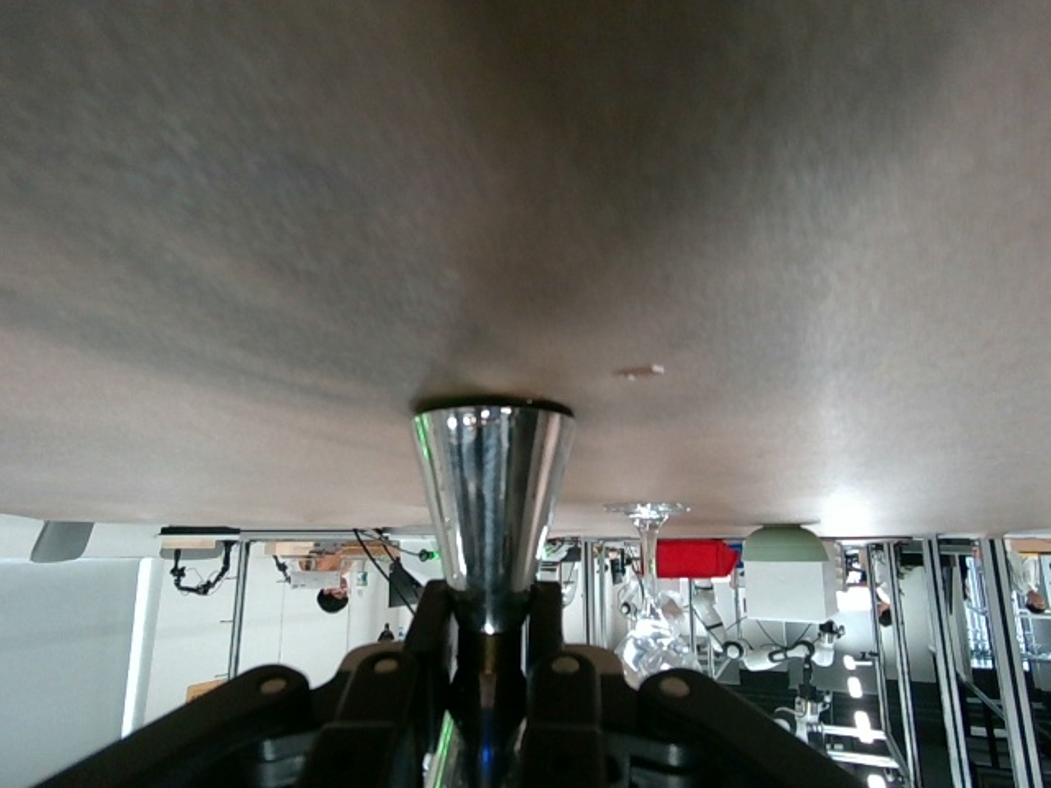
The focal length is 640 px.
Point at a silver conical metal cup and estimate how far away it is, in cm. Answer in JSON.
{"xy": [490, 455], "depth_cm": 13.8}
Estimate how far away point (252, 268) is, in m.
0.076
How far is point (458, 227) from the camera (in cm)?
6.7
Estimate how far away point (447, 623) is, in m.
0.145
